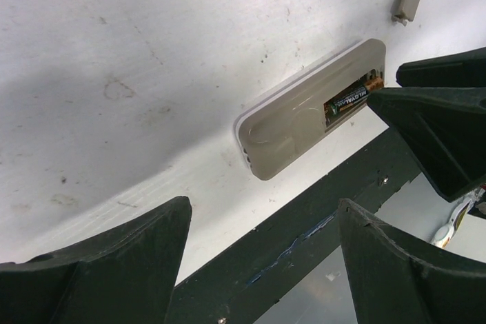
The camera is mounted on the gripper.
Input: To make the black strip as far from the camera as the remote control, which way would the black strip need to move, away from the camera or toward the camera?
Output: toward the camera
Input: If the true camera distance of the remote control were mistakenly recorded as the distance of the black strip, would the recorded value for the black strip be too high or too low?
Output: too low
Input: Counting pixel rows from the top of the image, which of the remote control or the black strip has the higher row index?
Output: the black strip
